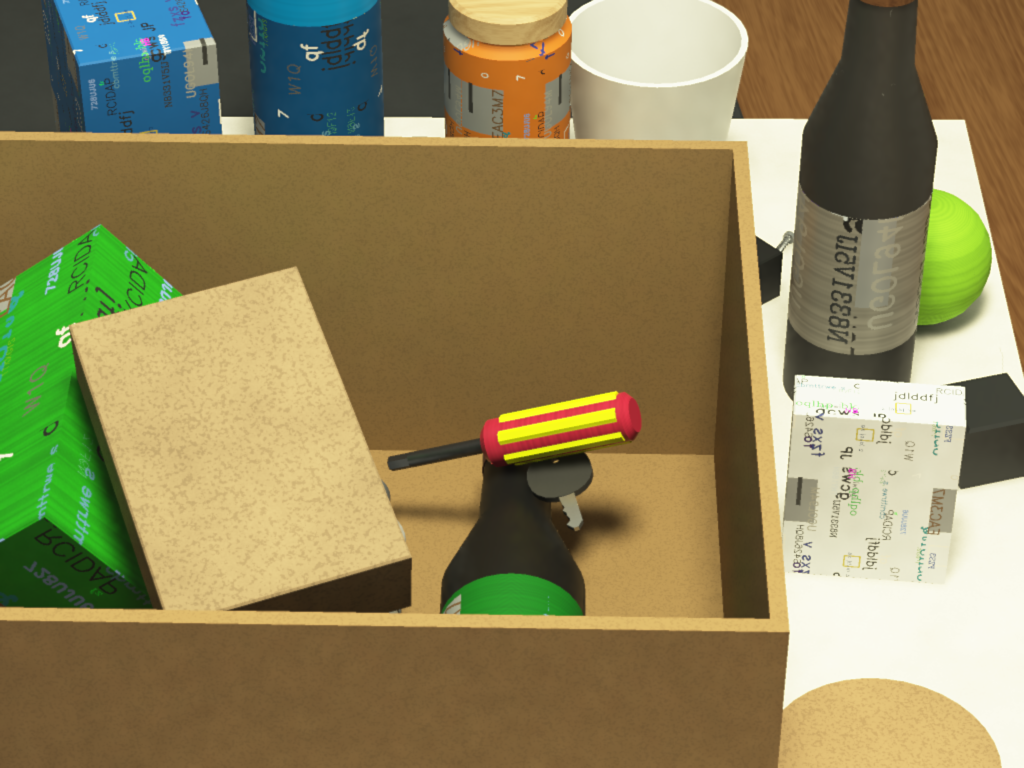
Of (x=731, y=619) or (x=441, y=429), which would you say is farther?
(x=441, y=429)

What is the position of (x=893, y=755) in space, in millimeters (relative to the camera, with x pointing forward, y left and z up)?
(1123, -154, -150)

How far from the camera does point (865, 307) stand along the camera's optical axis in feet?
4.114

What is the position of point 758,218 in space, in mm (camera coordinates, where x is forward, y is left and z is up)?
(1426, -126, 85)

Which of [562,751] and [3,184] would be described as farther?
[3,184]

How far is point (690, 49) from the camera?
55.39 inches

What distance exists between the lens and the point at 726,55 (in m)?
1.388

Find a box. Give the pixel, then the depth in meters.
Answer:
[872, 478], 1.175 meters

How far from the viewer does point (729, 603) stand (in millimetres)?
1151

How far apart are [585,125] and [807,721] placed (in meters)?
0.362

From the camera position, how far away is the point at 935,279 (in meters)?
1.315

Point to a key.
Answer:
(562, 483)

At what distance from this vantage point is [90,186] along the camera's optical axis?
1.187 metres

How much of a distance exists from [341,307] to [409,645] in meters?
0.307

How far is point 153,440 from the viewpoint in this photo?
1023mm

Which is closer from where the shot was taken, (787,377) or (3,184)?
(3,184)

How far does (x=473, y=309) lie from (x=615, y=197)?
0.282 feet

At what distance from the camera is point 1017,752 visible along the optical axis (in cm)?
113.0

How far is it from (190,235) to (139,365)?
0.169 metres
